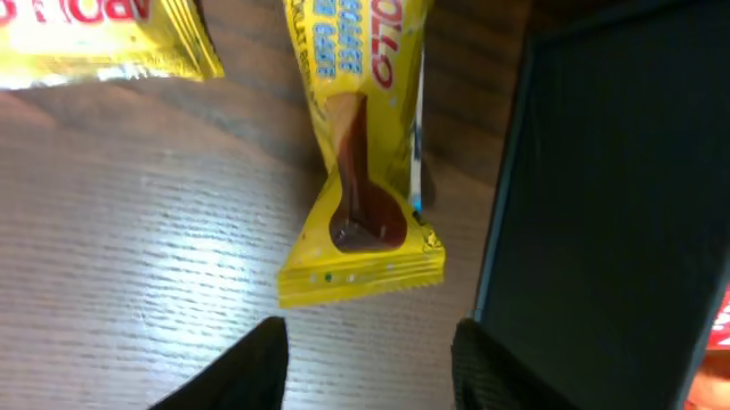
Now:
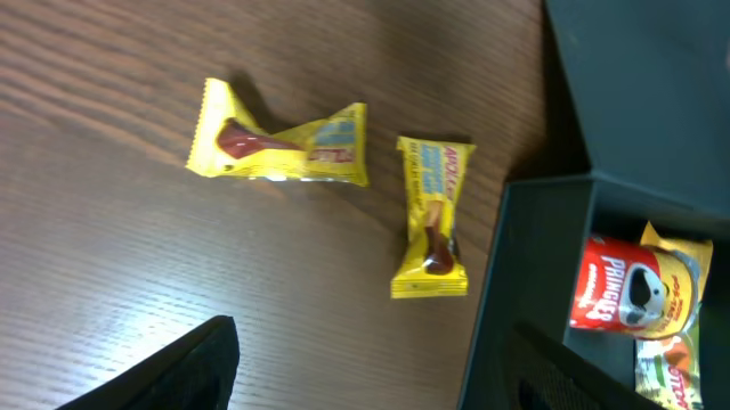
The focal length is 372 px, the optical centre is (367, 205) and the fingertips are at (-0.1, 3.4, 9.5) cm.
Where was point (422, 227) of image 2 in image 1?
[334, 155]
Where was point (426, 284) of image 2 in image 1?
[352, 271]
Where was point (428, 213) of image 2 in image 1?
[333, 125]
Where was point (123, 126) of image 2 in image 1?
out of view
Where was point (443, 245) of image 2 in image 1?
[375, 191]
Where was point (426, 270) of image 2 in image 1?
[339, 248]
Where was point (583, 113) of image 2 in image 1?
out of view
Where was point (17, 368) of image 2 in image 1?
out of view
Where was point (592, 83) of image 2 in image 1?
out of view
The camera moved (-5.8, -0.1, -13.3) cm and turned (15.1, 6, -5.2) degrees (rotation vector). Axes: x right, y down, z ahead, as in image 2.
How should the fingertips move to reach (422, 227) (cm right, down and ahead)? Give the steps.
Same point in image 1: (334, 155)
Lens distortion: small
Without the rotation = (334, 155) rotated by (-15.1, -6, 5.2) degrees = (294, 249)
Shift in x = 294 - 422 = -128 px
Pixels from centre = 294 - 367 = -73 px
Depth = (focal length * move right - pixels from centre * move ahead) / shift = (372 * (-5.8) - (-73) * (-13.3)) / (-128) = (-2157.6 - 970.9) / (-128) = -3128.5 / (-128) = 24.4 cm
Right of the camera = (x - centre x) * depth / focal length = (422 - 367) * 24.4 / 372 = 3.6 cm
Down from the camera = (y - centre y) * depth / focal length = (227 - 205) * 24.4 / 372 = 1.4 cm
From the fingertips = (right, down, depth) - fingertips = (3.6, 1.4, 24.4) - (-0.1, 3.4, 9.5) = (3.7, -2.0, 14.9) cm
Would the fingertips close on that exact spot? no
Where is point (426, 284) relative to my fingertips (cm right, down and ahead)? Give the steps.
Same point in image 1: (352, 271)
Lens distortion: small
Without the rotation = (352, 271) rotated by (-15.1, -6, 5.2) degrees = (298, 377)
Shift in x = 298 - 426 = -128 px
Pixels from centre = 298 - 367 = -69 px
Depth = (focal length * move right - pixels from centre * move ahead) / shift = (372 * (-5.8) - (-69) * (-13.3)) / (-128) = (-2157.6 - 917.7) / (-128) = -3075.3 / (-128) = 24.0 cm
Right of the camera = (x - centre x) * depth / focal length = (426 - 367) * 24.0 / 372 = 3.8 cm
Down from the camera = (y - centre y) * depth / focal length = (284 - 205) * 24.0 / 372 = 5.1 cm
From the fingertips = (right, down, depth) - fingertips = (3.8, 5.1, 24.0) - (-0.1, 3.4, 9.5) = (3.9, 1.7, 14.5) cm
Would the fingertips close on that exact spot? no
